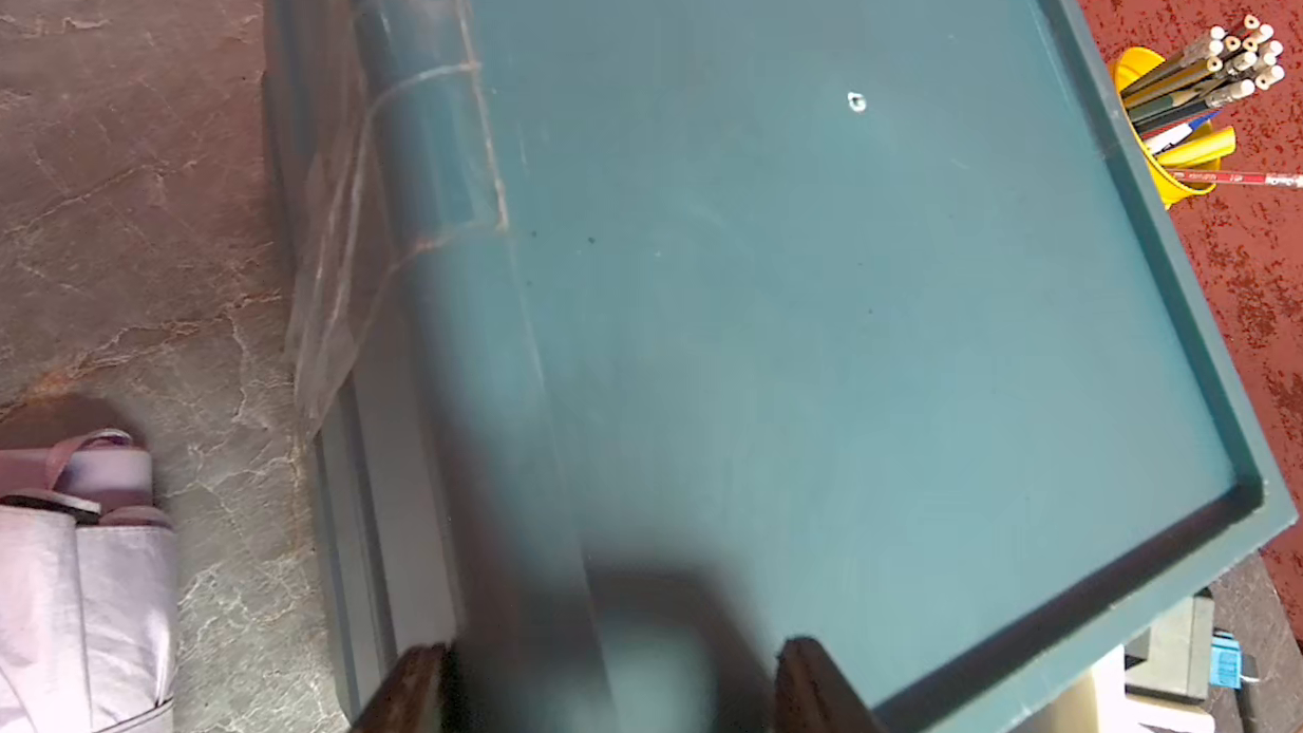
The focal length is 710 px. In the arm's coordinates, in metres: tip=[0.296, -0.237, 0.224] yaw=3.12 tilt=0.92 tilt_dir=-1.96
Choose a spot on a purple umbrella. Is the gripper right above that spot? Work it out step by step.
Purple umbrella: at (35, 635)
Spot straight below the gripper: (612, 678)
Error right in the image: about -0.095 m
Error up in the image: about -0.002 m
Image right, in the arm's axes = (cos(yaw), sin(yaw)) = (cos(3.12), sin(3.12)) = (-1.000, 0.022)
Image up, in the arm's axes = (-sin(yaw), cos(yaw)) = (-0.022, -1.000)
Move = error right * image right + error up * image up = -0.095 * (-1.000, 0.022) + (-0.002) * (-0.022, -1.000) = (0.095, 0.000) m
New position = tip + move = (0.296, -0.237) + (0.095, 0.000) = (0.391, -0.237) m
Length of the move = sqrt(0.095^2 + 0.000^2) = 0.095 m
Lined up (within 0.02 m)? 0.095 >= 0.02, so no
